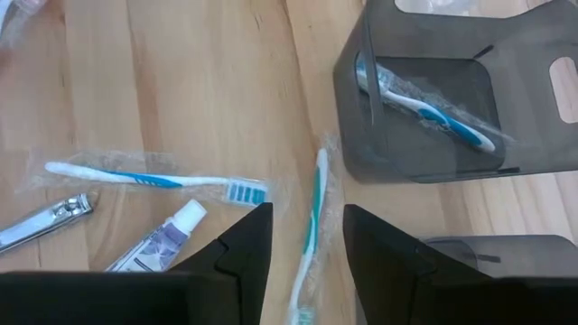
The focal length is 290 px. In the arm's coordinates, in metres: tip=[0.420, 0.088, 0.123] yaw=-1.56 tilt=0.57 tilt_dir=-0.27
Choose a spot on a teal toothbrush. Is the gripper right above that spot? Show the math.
Teal toothbrush: pixel (314, 217)
Spot straight below the gripper: (270, 217)
Offset right in the picture: about 0.036 m
Offset up in the picture: about 0.001 m
Picture right, in the arm's axes = (cos(yaw), sin(yaw)) = (cos(-1.56), sin(-1.56)) = (0.011, -1.000)
Picture up, in the arm's axes = (-sin(yaw), cos(yaw)) = (1.000, 0.011)
Move = offset right * picture right + offset up * picture up = 0.036 * (0.011, -1.000) + 0.001 * (1.000, 0.011) = (0.001, -0.036) m
Target = tip + move = (0.420, 0.088) + (0.001, -0.036) = (0.421, 0.052) m
Length of the move = sqrt(0.001^2 + (-0.036)^2) = 0.036 m
Lined up (within 0.02 m)? 0.036 >= 0.02, so no
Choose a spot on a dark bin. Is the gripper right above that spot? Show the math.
Dark bin: pixel (424, 162)
Spot straight below the gripper: (270, 217)
Offset right in the picture: about 0.145 m
Offset up in the picture: about 0.051 m
Picture right, in the arm's axes = (cos(yaw), sin(yaw)) = (cos(-1.56), sin(-1.56)) = (0.011, -1.000)
Picture up, in the arm's axes = (-sin(yaw), cos(yaw)) = (1.000, 0.011)
Move = offset right * picture right + offset up * picture up = 0.145 * (0.011, -1.000) + 0.051 * (1.000, 0.011) = (0.053, -0.144) m
Target = tip + move = (0.420, 0.088) + (0.053, -0.144) = (0.473, -0.056) m
Length of the move = sqrt(0.053^2 + (-0.144)^2) = 0.153 m
Lined up (within 0.02 m)? 0.153 >= 0.02, so no
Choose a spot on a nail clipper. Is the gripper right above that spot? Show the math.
Nail clipper: pixel (45, 221)
Spot straight below the gripper: (270, 217)
Offset right in the picture: about -0.155 m
Offset up in the picture: about -0.004 m
Picture right, in the arm's axes = (cos(yaw), sin(yaw)) = (cos(-1.56), sin(-1.56)) = (0.011, -1.000)
Picture up, in the arm's axes = (-sin(yaw), cos(yaw)) = (1.000, 0.011)
Move = offset right * picture right + offset up * picture up = -0.155 * (0.011, -1.000) + (-0.004) * (1.000, 0.011) = (-0.006, 0.155) m
Target = tip + move = (0.420, 0.088) + (-0.006, 0.155) = (0.414, 0.243) m
Length of the move = sqrt((-0.006)^2 + 0.155^2) = 0.155 m
Lined up (within 0.02 m)? 0.155 >= 0.02, so no
